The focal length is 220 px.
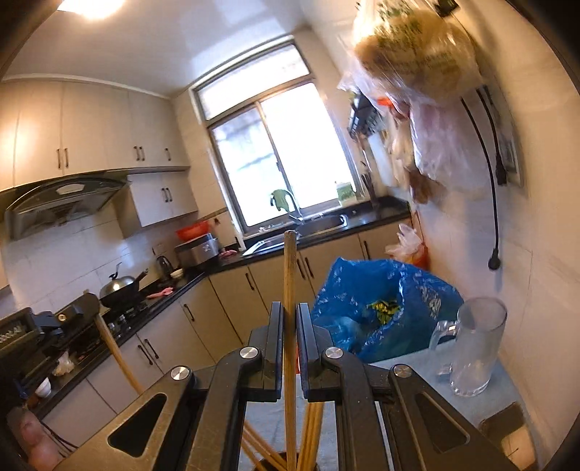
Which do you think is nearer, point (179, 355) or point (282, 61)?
point (179, 355)

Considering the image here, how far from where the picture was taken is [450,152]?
13.94 inches

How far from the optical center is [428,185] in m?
0.705

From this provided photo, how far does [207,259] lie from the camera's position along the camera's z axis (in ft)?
5.082

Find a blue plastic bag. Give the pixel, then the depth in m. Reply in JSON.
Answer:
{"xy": [381, 308], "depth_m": 0.659}

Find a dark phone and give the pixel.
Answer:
(508, 424)

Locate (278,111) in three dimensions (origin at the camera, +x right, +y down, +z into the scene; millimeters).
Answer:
(-63, -1226, 1700)

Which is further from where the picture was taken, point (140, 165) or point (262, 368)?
point (140, 165)

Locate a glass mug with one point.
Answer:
(475,348)

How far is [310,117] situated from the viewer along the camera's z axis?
5.433ft

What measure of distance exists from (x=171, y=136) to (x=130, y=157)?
0.634 metres

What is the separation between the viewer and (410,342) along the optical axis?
0.427 m

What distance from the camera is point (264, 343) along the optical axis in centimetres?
8.7

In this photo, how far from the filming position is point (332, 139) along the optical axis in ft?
5.480

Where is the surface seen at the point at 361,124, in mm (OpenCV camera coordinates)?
(478, -795, 1192)

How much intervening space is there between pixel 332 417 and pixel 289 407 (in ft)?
0.928

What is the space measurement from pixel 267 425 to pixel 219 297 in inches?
54.07

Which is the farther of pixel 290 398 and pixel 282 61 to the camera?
pixel 282 61

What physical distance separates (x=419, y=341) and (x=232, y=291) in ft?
4.362

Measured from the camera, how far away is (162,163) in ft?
5.083
